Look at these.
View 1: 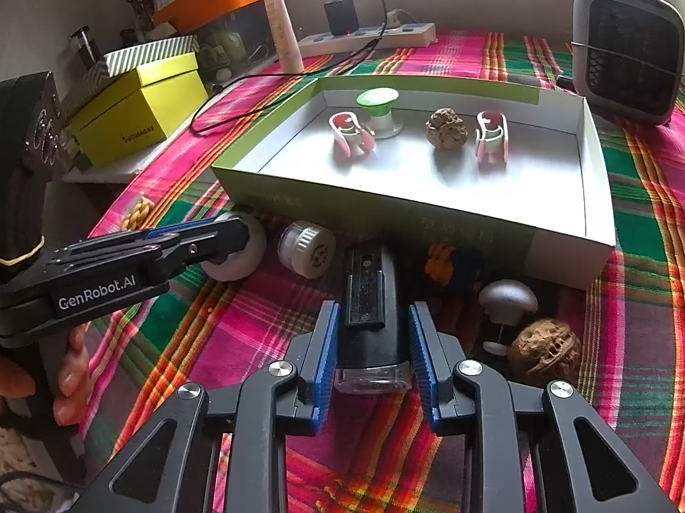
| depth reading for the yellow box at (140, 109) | 33.7 centimeters |
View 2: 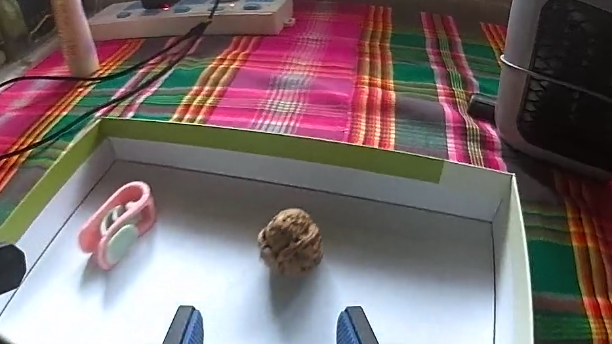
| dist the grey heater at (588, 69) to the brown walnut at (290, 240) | 19.7 centimeters |
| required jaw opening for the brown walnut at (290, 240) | 2.7 centimeters |
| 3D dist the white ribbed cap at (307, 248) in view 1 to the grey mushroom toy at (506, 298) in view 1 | 9.1 centimeters |
